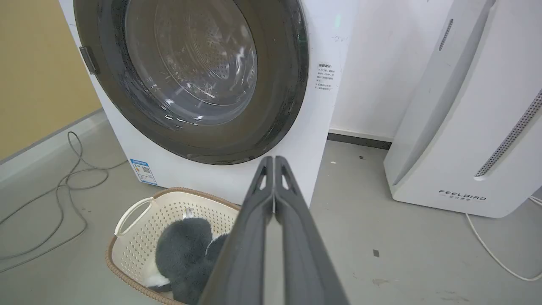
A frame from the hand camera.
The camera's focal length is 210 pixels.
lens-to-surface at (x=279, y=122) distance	16.4 inches
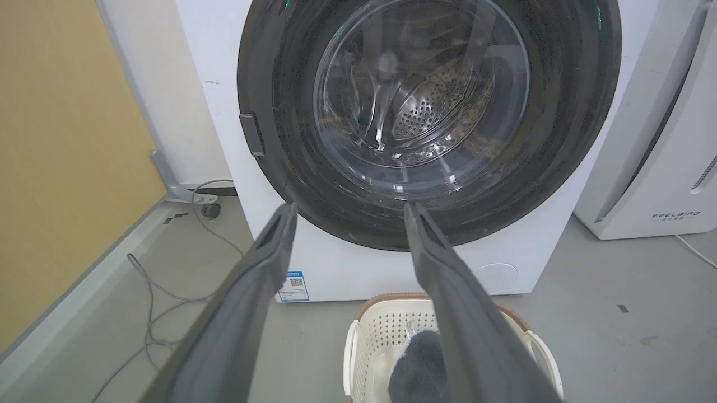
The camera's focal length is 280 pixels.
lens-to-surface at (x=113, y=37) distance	31.6 inches
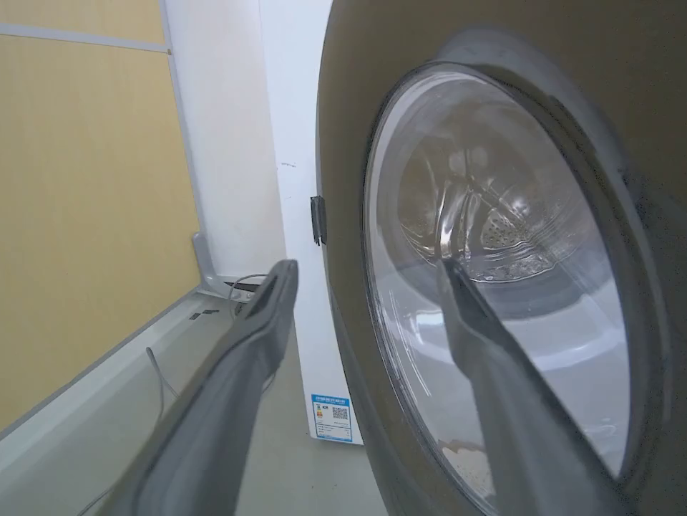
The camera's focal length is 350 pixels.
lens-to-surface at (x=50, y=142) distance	28.5 inches
